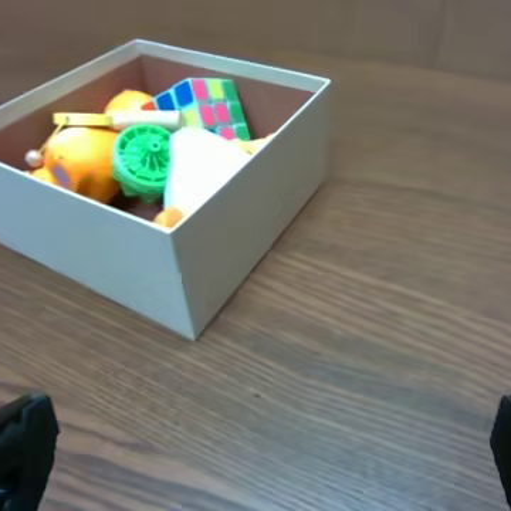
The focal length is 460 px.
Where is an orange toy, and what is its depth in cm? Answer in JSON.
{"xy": [78, 149], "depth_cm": 32.4}
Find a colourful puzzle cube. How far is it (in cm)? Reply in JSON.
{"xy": [205, 98], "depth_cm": 36.1}
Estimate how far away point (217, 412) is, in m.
0.253
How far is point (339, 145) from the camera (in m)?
0.449
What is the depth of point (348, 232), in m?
0.359
